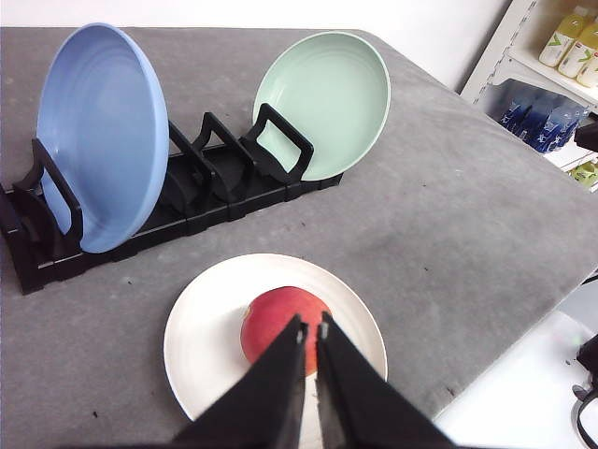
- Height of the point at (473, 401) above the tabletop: 0 millimetres
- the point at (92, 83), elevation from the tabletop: 118 millimetres
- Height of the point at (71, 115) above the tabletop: 78 millimetres
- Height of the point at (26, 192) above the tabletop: 30 millimetres
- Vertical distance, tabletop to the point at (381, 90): 147 millimetres
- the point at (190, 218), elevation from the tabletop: 22 millimetres
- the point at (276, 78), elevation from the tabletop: 90 millimetres
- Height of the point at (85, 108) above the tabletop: 92 millimetres
